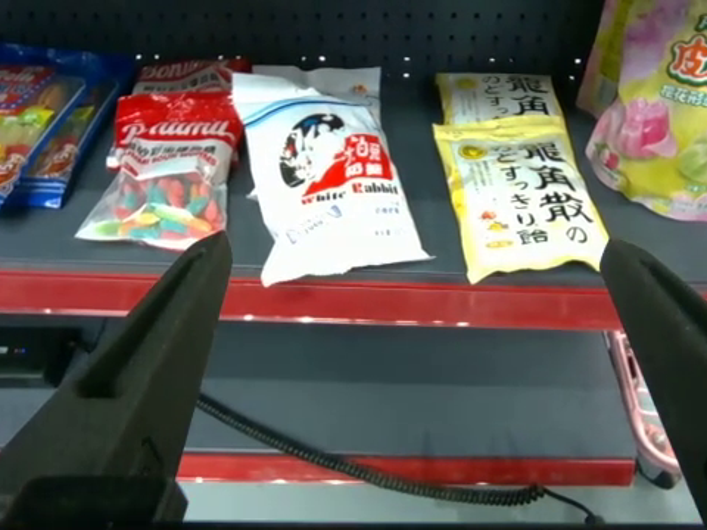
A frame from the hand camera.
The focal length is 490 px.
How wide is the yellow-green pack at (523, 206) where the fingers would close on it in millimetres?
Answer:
Roughly 101 millimetres.
